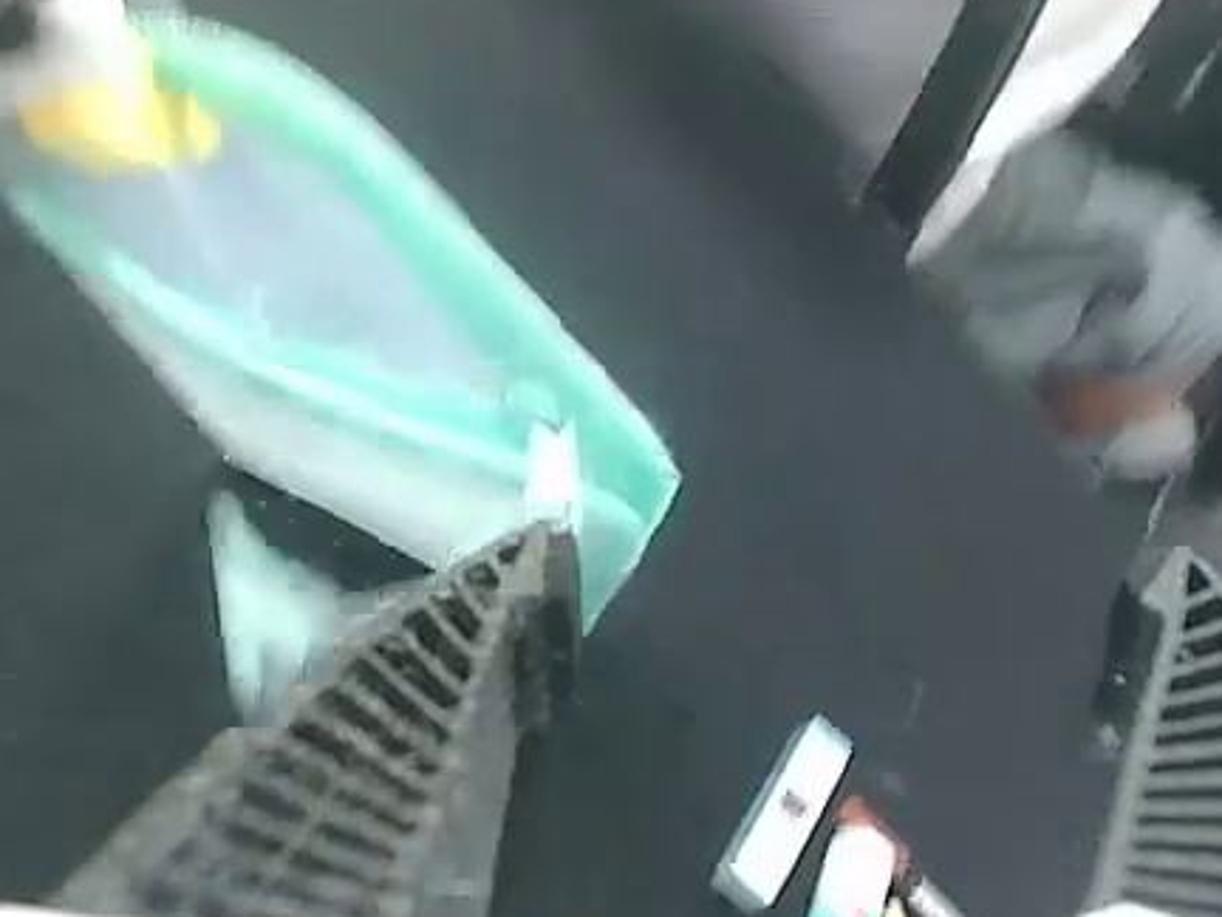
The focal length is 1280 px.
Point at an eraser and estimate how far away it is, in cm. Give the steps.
Pixel: (787, 802)
Edge pixels: (733, 905), (837, 727)
Size in pixels = sqrt((837 - 733)^2 + (905 - 727)^2) = 206 px
Real size ≈ 6.6 cm
Distance from the camera = focal length * real size / size in pixels = 1280 * 6.6 / 206 = 41.0 cm
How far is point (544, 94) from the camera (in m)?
0.532
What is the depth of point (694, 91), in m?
0.578
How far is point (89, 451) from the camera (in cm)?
36.5
